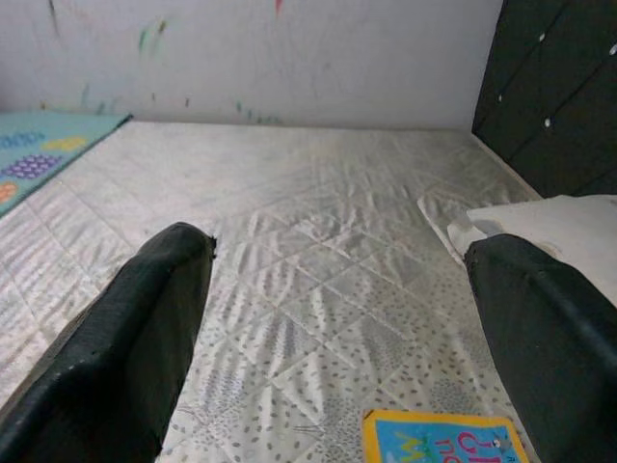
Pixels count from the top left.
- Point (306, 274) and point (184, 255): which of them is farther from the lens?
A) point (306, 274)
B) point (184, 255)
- A
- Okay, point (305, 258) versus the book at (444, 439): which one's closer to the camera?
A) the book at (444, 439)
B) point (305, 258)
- A
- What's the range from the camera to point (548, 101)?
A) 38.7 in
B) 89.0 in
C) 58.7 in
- A
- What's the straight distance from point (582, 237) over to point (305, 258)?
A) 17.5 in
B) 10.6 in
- A
